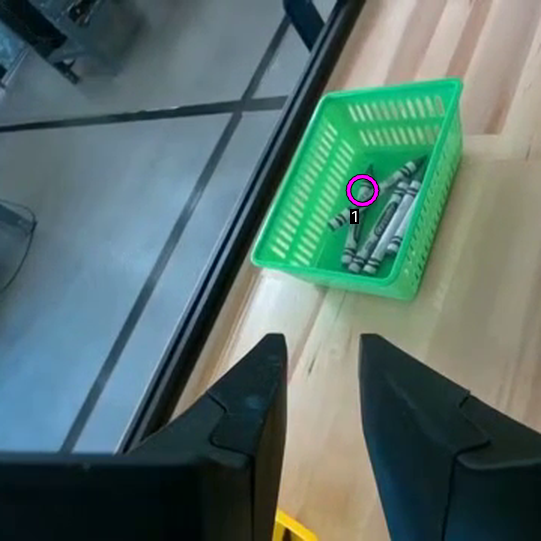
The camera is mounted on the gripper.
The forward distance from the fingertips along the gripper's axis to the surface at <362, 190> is 280 millimetres.
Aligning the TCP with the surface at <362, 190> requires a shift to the right.
